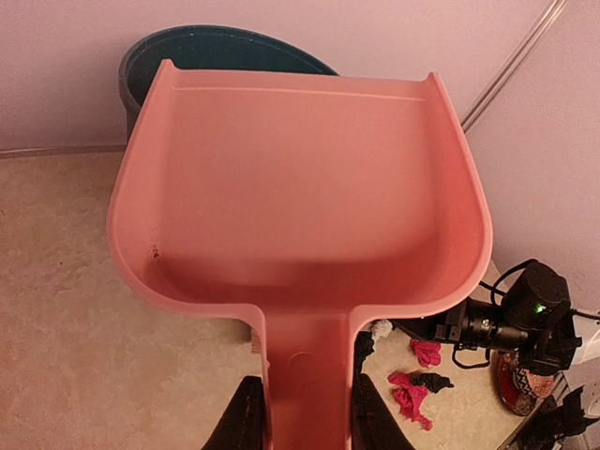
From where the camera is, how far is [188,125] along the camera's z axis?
0.144 m

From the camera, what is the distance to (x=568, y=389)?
0.602m

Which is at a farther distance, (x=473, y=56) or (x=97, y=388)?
(x=473, y=56)

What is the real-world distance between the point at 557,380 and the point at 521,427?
0.818 feet

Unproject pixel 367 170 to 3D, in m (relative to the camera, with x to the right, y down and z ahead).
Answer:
(0.029, -0.024, 0.141)

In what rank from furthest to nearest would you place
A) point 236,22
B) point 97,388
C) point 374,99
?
point 236,22 > point 97,388 > point 374,99

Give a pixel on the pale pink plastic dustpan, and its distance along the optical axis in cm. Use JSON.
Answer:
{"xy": [300, 197], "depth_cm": 13.7}

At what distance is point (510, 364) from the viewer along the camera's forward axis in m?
0.560

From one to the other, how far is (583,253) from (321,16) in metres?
0.771

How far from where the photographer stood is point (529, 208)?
2.363ft

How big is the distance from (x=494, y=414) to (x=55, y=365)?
0.708 meters

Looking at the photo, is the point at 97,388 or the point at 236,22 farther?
the point at 236,22

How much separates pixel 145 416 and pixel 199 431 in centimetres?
6.5

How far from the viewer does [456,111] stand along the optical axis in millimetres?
807

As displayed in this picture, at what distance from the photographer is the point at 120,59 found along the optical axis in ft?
1.317

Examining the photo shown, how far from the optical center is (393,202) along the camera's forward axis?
0.138 metres

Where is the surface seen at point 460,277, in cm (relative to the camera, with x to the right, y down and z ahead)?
(5.6, 1.8, 10.5)

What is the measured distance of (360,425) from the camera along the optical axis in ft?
0.226
